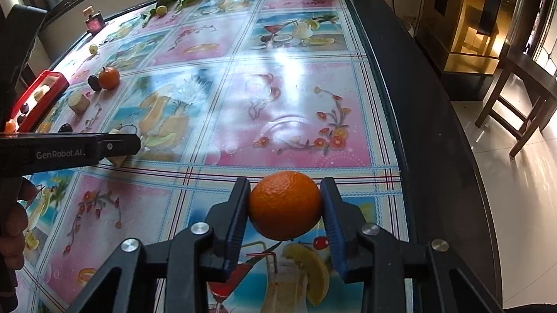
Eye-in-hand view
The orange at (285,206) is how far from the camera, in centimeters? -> About 9.5 centimeters.
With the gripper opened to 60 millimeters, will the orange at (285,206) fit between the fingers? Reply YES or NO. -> YES.
